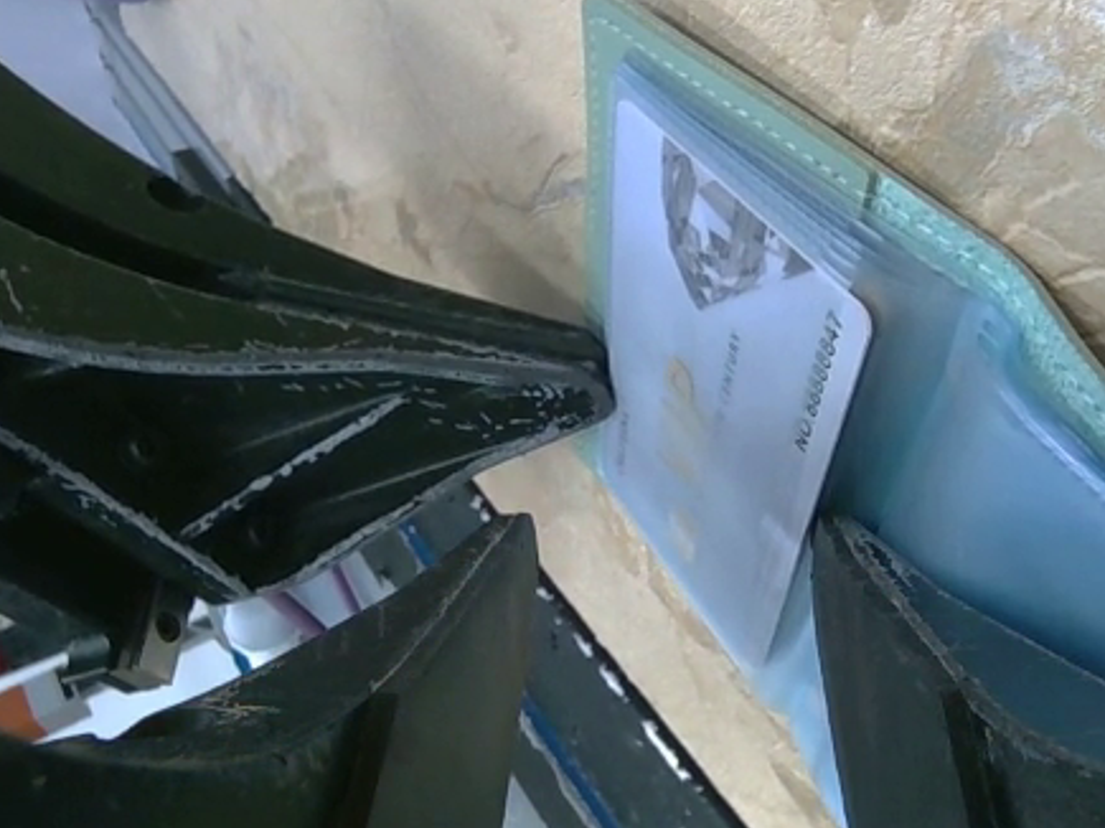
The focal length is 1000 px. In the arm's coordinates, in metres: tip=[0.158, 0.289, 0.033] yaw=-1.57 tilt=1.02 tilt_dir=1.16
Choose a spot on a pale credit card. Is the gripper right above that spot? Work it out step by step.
Pale credit card: pixel (735, 344)
Where the gripper would land: (747, 504)
Offset right in the image ≈ -0.002 m
Offset up in the image ≈ 0.028 m
Image right, in the arm's axes = (cos(yaw), sin(yaw)) = (cos(-1.57), sin(-1.57)) = (0.001, -1.000)
Image up, in the arm's axes = (-sin(yaw), cos(yaw)) = (1.000, 0.001)
Move = offset right × image right + offset up × image up = -0.002 × (0.001, -1.000) + 0.028 × (1.000, 0.001) = (0.028, 0.002) m
Target = tip + move = (0.158, 0.289) + (0.028, 0.002) = (0.186, 0.291) m
Length of the move = √(0.028² + 0.002²) = 0.028 m
Lined up (within 0.02 m)? 0.028 ≥ 0.02, so no
